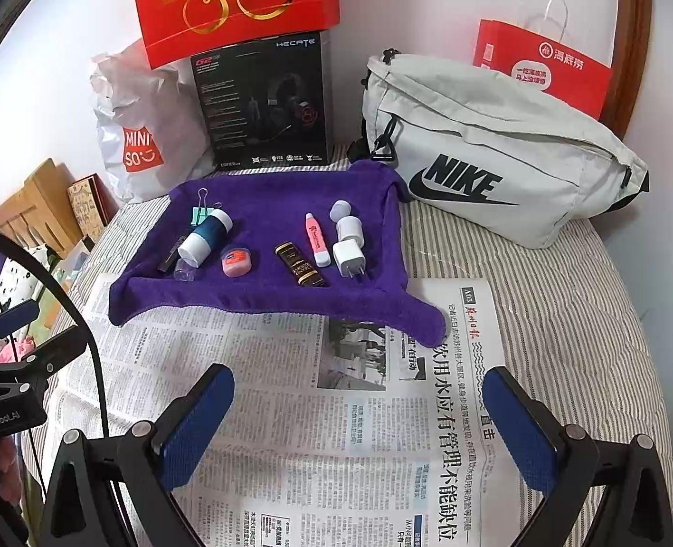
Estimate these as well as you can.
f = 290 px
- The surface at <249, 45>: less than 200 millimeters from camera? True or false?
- False.
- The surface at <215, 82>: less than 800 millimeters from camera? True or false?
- True.
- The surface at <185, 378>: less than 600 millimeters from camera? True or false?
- True.
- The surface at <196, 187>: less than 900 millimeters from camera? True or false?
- True.
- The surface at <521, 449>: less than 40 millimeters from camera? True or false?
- False.
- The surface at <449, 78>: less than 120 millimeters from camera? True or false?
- False.
